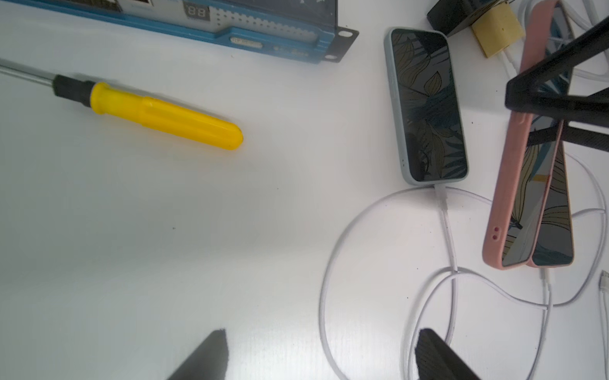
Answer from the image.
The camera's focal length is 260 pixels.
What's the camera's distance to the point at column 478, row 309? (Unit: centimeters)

24.8 centimeters

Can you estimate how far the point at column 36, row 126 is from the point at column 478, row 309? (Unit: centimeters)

38.2 centimeters

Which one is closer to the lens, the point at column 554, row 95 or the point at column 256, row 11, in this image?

the point at column 554, row 95

